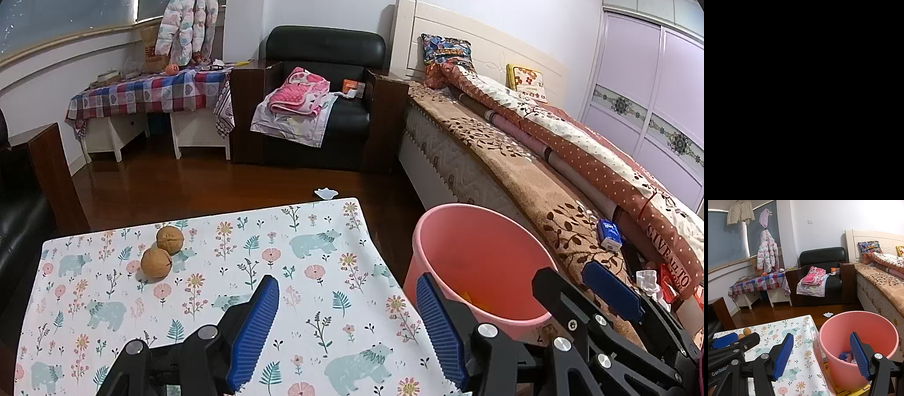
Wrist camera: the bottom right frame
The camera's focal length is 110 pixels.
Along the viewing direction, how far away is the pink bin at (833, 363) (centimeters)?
~21.1 cm
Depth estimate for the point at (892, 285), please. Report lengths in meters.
~0.561 m
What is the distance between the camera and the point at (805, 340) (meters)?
~0.316 m
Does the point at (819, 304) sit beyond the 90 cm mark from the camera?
yes
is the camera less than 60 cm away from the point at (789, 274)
no
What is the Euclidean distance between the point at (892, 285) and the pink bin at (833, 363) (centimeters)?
~65.9 cm
